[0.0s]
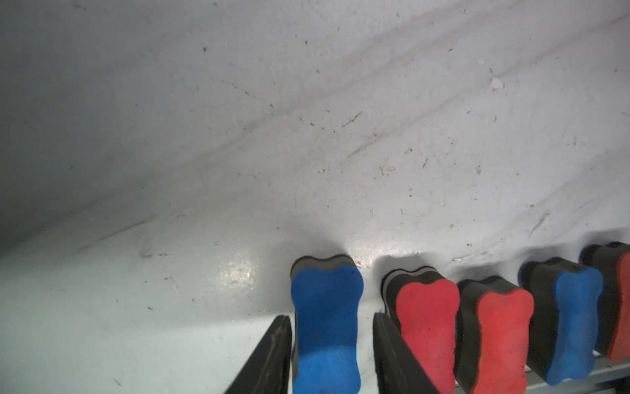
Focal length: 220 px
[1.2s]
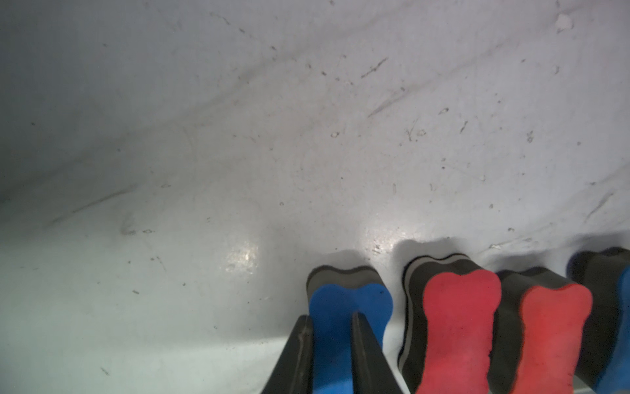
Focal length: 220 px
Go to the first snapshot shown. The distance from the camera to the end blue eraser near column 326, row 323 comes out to four inches.
